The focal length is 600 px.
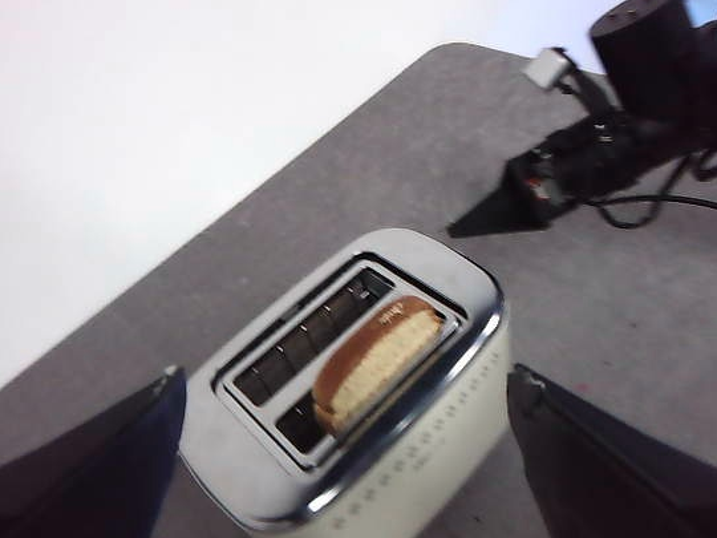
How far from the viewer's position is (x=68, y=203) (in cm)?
69.5

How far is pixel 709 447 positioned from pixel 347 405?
33.5cm

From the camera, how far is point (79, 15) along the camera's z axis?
24.43 inches

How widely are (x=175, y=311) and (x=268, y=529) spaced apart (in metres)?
0.436

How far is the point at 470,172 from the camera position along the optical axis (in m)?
0.820

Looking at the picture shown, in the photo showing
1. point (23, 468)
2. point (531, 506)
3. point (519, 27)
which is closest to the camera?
point (23, 468)

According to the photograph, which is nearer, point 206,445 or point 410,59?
point 206,445

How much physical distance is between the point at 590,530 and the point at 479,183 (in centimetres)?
72.9

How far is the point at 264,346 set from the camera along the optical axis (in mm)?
463

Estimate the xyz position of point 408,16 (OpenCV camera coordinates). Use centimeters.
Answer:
(8.0, -40.9, 97.9)

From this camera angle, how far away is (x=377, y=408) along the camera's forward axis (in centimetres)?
40.1

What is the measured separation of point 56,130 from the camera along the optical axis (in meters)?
0.652

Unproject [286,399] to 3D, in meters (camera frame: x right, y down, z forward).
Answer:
(-0.051, 0.092, 0.424)

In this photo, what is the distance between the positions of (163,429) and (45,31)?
625 millimetres

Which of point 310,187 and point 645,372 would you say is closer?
point 645,372

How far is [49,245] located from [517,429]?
0.698 m

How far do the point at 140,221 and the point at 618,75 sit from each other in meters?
0.584

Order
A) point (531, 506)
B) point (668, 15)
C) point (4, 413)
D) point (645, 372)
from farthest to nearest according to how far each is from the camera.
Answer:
point (4, 413) > point (645, 372) > point (531, 506) > point (668, 15)

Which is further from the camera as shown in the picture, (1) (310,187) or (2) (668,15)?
(1) (310,187)

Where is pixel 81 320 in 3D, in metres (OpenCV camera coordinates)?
(-0.357, 0.067, 0.775)

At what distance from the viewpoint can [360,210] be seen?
2.657 ft

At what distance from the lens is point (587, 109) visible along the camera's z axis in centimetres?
48.2

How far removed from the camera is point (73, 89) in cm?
64.7
